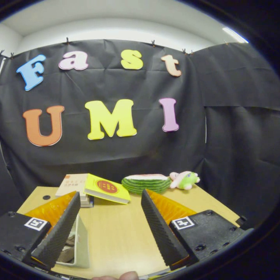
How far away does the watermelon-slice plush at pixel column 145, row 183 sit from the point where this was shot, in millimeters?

675

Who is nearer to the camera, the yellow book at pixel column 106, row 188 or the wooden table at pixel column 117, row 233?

wooden table

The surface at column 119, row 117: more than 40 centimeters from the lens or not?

yes

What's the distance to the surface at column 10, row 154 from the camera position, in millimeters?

620

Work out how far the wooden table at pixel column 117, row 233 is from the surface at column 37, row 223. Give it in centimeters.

50.3

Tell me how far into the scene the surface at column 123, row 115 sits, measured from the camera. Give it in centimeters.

89.7

